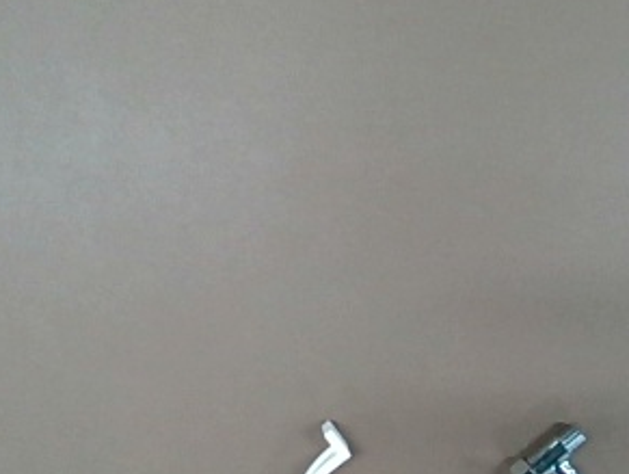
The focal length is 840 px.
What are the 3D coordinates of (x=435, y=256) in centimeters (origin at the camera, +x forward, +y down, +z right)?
(62.0, 1.6, 8.9)

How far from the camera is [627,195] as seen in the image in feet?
2.016

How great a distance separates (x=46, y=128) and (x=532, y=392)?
0.409 meters

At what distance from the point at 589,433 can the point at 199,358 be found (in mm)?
300

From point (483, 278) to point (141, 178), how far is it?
0.261m

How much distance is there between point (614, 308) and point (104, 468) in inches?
15.95

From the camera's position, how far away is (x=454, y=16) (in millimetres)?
616

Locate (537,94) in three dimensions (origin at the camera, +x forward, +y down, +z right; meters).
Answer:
(0.616, -0.101, 0.160)

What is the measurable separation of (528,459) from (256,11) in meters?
0.382

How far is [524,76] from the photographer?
24.24 inches

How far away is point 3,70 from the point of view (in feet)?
2.058

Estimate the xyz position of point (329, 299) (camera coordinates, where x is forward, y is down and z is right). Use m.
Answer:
(0.623, 0.048, 0.012)

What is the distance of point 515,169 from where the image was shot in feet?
2.024

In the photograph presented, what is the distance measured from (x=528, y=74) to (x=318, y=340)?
0.244 m

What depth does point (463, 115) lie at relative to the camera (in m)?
0.617

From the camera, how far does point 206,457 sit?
62.8cm

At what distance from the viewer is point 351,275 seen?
62.2cm

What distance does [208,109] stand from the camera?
62.3cm
